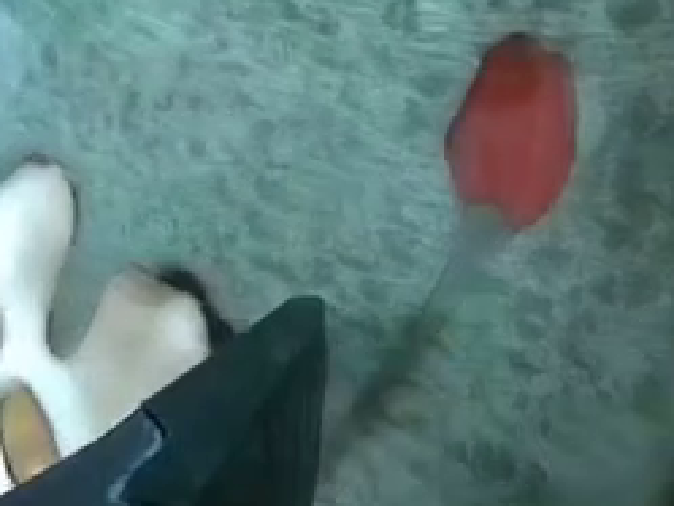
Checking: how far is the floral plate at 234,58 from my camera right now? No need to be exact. It's 13 cm away.
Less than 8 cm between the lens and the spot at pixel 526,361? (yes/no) no
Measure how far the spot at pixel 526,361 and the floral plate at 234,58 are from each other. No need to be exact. Looks like 6 cm.
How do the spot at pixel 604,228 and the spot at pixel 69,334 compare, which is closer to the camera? the spot at pixel 604,228
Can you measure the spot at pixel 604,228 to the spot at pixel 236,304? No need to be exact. Roughly 6 cm.
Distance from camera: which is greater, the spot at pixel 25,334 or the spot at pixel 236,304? The spot at pixel 25,334 is the farther one.
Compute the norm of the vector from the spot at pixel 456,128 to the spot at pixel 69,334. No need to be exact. About 8 cm, straight-line.
